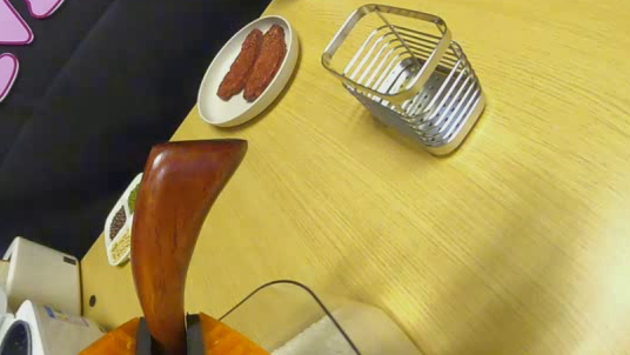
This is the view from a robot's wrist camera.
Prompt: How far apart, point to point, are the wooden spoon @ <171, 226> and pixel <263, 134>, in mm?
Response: Going straight from the wooden spoon @ <171, 226> to pixel <263, 134> covers 386 mm.

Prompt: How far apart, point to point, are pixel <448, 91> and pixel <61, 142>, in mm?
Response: Going straight from pixel <448, 91> to pixel <61, 142> covers 705 mm.

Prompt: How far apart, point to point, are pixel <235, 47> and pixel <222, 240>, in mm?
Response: Going straight from pixel <235, 47> to pixel <222, 240> covers 371 mm.

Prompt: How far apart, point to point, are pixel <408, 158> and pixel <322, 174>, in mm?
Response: Going straight from pixel <408, 158> to pixel <322, 174> covers 96 mm.

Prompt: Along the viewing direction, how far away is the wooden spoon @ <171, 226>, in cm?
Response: From the lens, the wooden spoon @ <171, 226> is about 10 cm away.

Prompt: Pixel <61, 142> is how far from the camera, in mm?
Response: Along the camera's viewing axis, pixel <61, 142> is 622 mm out.

